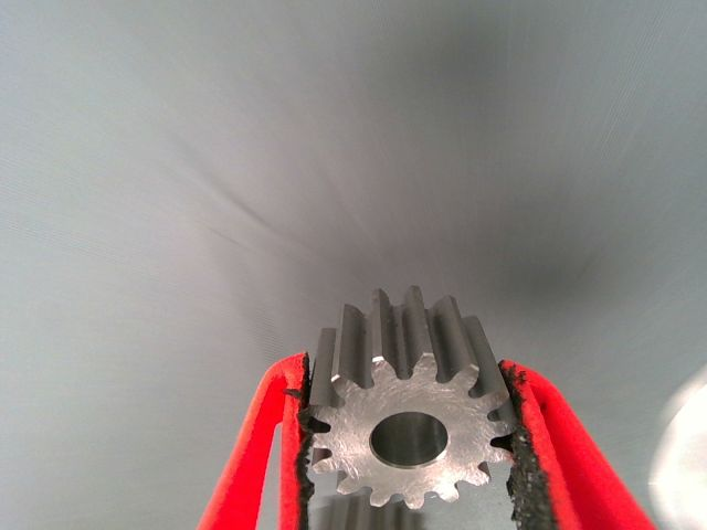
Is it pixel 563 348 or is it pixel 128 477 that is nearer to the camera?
pixel 563 348

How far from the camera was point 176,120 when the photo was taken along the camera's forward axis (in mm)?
142

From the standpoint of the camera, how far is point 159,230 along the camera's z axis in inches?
6.26

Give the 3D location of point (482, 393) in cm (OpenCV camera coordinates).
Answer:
(2.2, 2.2, 7.7)

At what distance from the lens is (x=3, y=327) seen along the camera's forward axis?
0.18 metres

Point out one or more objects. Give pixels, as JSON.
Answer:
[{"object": "smaller gear", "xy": [408, 414]}]

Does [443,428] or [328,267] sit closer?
[443,428]

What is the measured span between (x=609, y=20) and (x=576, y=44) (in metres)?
0.01

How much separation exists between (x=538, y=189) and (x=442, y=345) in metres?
0.08

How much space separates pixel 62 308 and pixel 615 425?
9.20 inches

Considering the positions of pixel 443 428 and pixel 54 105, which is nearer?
pixel 443 428

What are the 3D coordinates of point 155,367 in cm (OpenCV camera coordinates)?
(-8.9, 4.2, 18.6)

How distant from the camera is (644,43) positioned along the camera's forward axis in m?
0.12

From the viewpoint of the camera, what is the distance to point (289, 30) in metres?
0.13

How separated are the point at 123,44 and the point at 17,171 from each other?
6.3 cm

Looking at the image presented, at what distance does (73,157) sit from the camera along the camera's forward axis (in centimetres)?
15.0

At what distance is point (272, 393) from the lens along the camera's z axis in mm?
80

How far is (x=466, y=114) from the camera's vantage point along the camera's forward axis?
13.5 centimetres
